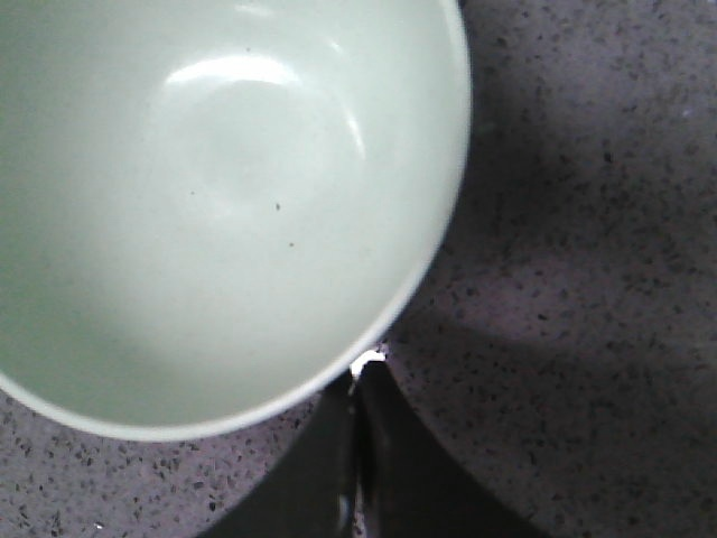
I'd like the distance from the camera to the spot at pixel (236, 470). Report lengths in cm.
I'd estimate 16.7 centimetres.
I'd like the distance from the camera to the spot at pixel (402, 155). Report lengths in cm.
Maybe 14.3 centimetres.
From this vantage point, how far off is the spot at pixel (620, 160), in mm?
152 millimetres, roughly.
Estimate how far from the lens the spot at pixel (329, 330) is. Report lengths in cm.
The depth is 13.3 centimetres.
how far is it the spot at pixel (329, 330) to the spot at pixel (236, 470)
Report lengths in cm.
Best guess: 6.5 centimetres.
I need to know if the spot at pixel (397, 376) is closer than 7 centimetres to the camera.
nope
